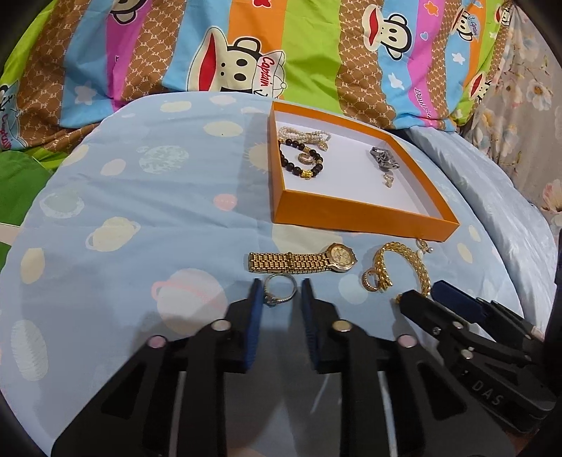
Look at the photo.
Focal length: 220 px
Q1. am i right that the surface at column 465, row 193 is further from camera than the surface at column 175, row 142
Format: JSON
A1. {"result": true}

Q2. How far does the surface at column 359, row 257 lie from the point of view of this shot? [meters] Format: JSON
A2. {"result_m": 0.161}

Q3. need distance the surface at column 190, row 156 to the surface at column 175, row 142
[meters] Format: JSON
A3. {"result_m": 0.036}

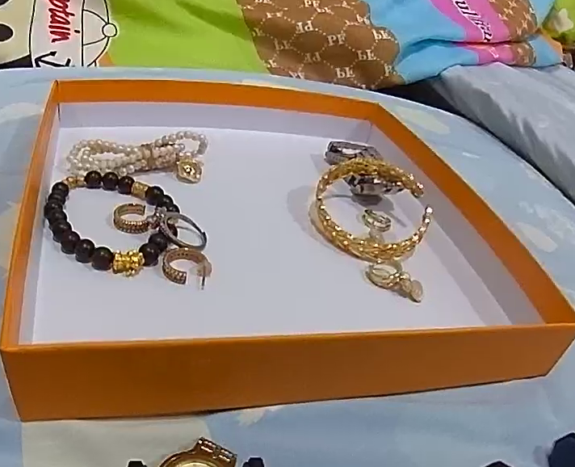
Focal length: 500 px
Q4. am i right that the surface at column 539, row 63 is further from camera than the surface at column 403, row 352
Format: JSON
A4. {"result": true}

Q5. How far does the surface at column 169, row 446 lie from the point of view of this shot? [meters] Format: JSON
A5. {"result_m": 0.127}

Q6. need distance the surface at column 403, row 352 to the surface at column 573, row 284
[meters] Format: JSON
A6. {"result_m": 0.189}

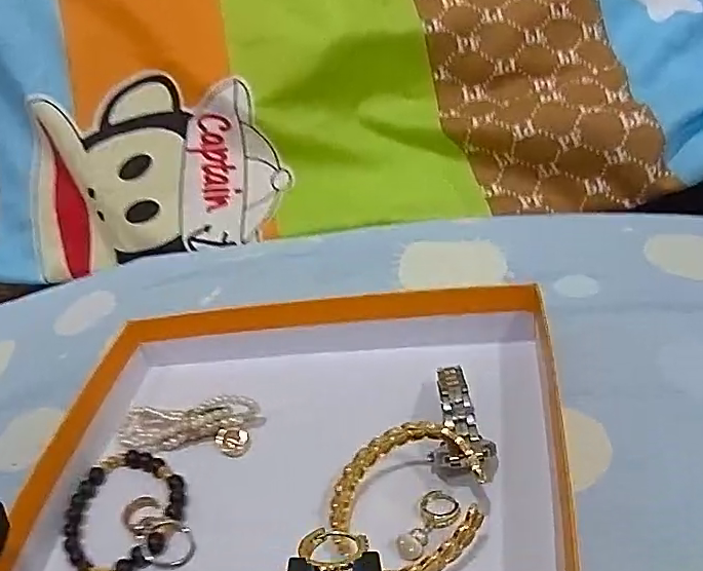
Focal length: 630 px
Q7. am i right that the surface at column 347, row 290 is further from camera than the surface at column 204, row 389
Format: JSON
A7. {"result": true}

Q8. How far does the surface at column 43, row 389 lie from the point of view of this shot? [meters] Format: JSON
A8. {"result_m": 0.343}

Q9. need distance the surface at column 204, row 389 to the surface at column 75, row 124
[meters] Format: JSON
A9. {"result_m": 0.279}

